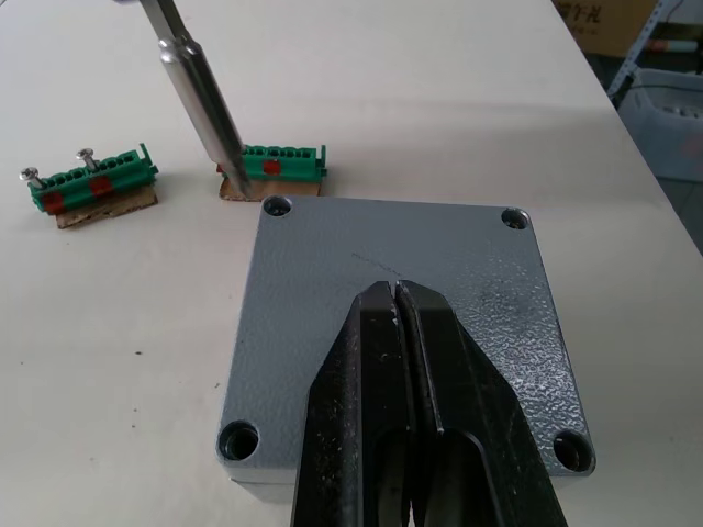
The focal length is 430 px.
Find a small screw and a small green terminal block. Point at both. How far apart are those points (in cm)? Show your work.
Small screw: pixel (30, 175), depth ≈ 17.0 cm
Small green terminal block: pixel (269, 164), depth ≈ 19.5 cm
Gap in the image plane ≈ 9.2 cm
Depth gap = 19.5 − 17.0 = 2.5 cm
Straight-line distance = √(gap in the image plane² + depth gap²) = √(9.2² + 2.5²) = 9.5 cm
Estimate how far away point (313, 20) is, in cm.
30.2
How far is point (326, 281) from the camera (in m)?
0.108
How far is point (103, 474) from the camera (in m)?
0.133
